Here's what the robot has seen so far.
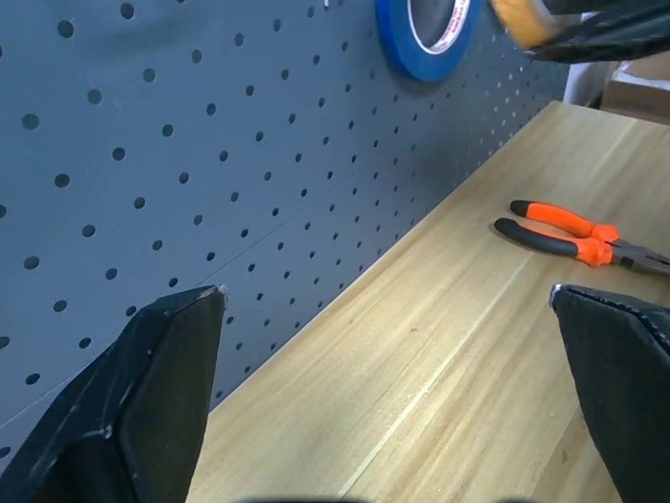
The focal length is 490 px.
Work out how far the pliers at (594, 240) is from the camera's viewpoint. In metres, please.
Depth: 0.389 m.

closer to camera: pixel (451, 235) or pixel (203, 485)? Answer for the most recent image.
pixel (203, 485)

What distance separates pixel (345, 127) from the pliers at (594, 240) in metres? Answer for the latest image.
Roughly 0.227 m in a straight line.

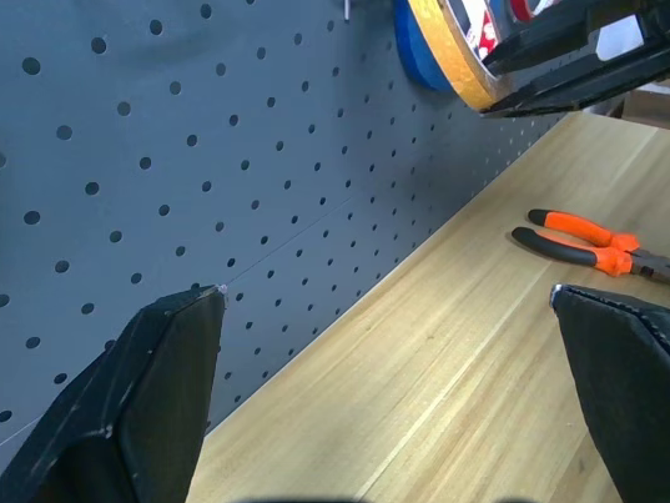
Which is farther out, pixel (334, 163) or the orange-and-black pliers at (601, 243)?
The orange-and-black pliers at (601, 243) is farther.

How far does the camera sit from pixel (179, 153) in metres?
Approximately 0.222 m.

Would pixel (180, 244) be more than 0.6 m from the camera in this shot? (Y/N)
N

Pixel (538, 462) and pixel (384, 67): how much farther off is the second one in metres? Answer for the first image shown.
Close to 0.051 m.

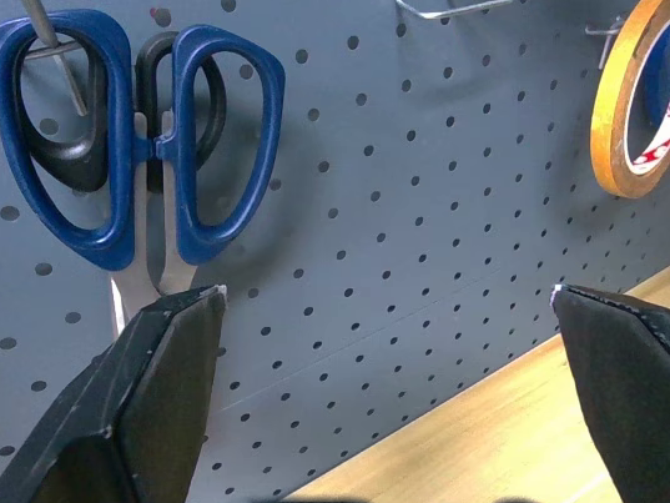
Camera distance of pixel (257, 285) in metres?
It's 0.234 m away.

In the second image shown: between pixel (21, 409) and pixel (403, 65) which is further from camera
Pixel (403, 65) is more distant.

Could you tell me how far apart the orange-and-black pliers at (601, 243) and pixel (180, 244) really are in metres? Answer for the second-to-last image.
Estimated: 0.343 m.

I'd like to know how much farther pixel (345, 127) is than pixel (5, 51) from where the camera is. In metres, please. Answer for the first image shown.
The gap is 0.152 m.

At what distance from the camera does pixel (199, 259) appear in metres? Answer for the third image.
Depth: 0.170 m.

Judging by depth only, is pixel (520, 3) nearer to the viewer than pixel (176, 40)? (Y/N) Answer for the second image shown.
N

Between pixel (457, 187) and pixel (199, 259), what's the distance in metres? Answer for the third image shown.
Best guess: 0.155 m.

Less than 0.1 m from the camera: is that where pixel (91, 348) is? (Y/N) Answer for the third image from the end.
N

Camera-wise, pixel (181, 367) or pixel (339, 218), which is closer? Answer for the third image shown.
The nearer one is pixel (181, 367).

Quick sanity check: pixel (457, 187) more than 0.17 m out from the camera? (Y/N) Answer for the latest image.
Y

